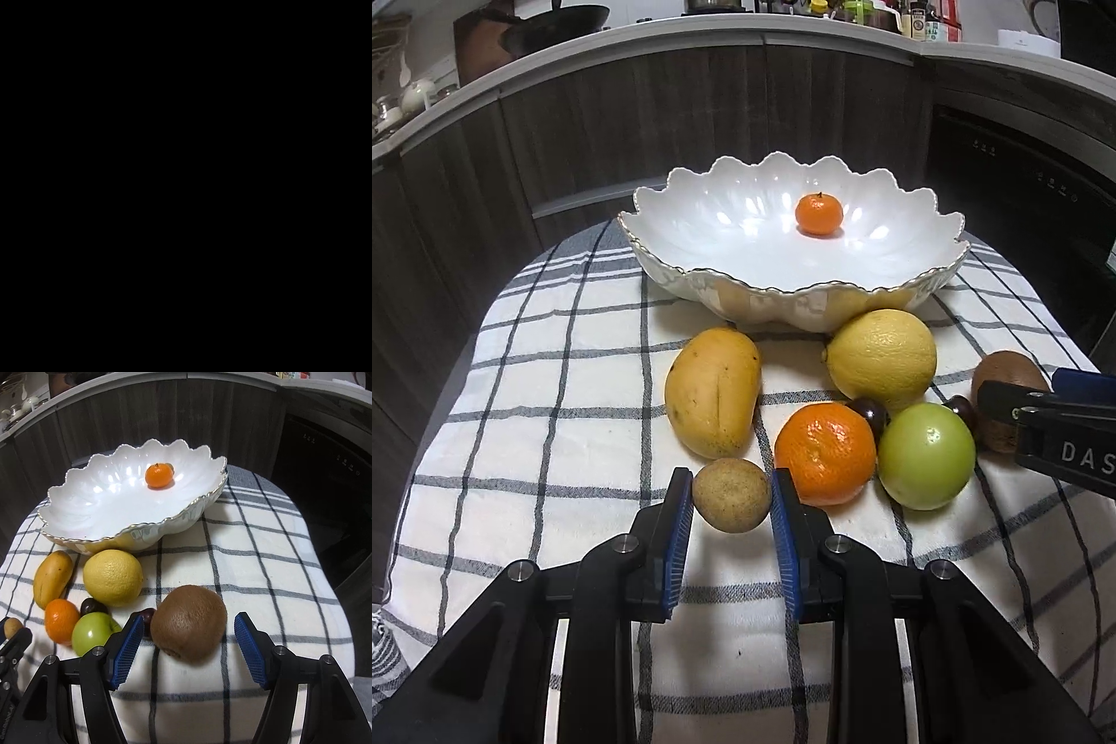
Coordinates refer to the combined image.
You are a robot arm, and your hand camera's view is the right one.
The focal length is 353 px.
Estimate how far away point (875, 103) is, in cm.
55.5
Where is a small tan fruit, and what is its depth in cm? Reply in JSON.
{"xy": [730, 495], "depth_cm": 10.4}
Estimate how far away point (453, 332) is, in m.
0.835
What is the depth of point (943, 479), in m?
0.124
